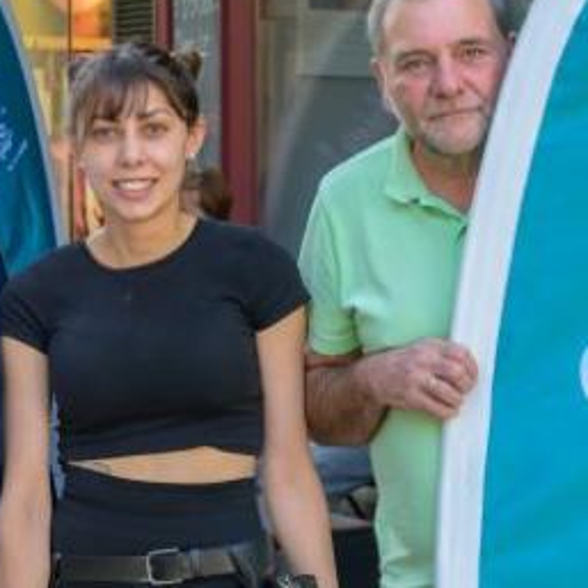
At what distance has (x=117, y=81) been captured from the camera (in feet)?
9.20

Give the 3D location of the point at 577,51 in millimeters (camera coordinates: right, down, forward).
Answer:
(361, -308, 2534)

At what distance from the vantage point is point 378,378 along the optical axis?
2.64 m

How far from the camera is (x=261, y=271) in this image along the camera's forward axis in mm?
2832

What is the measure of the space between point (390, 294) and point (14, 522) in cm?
64

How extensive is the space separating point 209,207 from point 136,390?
3514 mm

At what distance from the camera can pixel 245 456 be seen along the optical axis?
286 cm

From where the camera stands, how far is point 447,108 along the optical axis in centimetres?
263

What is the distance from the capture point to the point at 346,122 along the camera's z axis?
27.6 ft

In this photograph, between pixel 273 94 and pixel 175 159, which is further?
pixel 273 94

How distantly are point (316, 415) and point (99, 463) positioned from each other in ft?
1.04

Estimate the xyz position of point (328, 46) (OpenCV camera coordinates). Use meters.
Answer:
(0.15, -1.06, 8.58)

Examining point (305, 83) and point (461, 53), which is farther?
point (305, 83)

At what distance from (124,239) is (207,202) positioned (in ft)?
11.1

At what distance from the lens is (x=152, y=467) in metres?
2.79

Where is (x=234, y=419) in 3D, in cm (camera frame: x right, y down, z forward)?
(-8, 18, 283)

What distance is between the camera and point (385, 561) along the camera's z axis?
9.12 ft

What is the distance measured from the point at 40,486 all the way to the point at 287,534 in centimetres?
38

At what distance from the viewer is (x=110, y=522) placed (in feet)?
9.12

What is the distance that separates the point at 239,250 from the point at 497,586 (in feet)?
2.11

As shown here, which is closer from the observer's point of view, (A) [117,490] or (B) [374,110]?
(A) [117,490]
